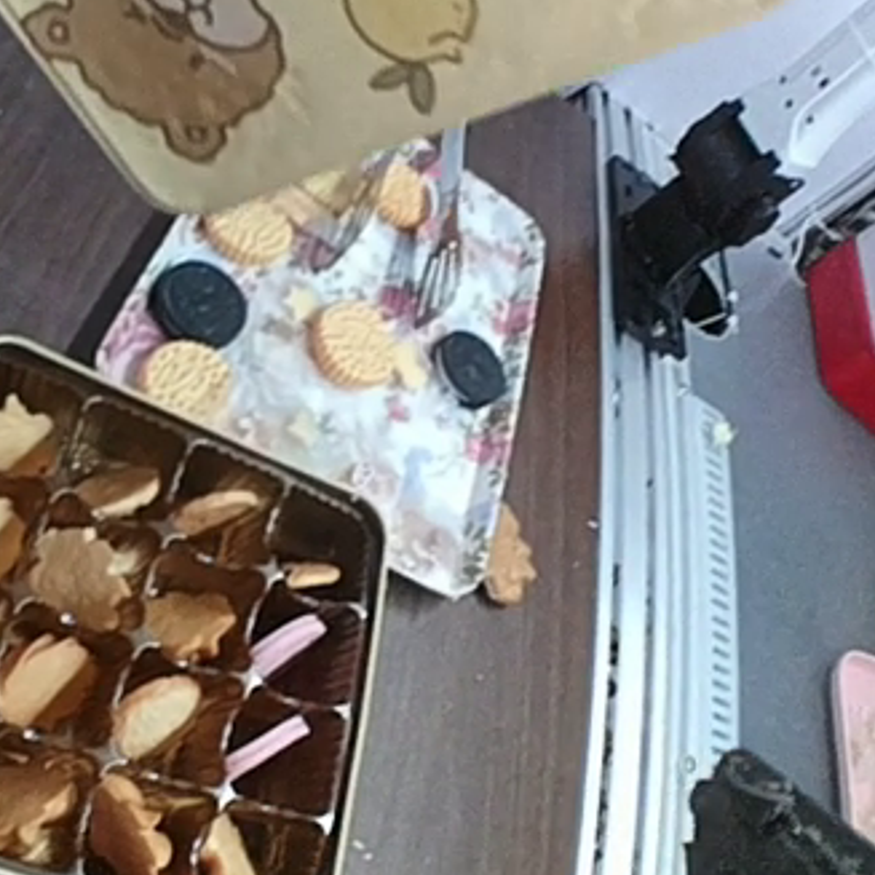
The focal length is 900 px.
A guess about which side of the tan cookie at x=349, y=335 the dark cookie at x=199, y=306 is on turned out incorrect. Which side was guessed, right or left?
right
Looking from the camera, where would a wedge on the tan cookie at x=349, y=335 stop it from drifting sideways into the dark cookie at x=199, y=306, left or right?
left
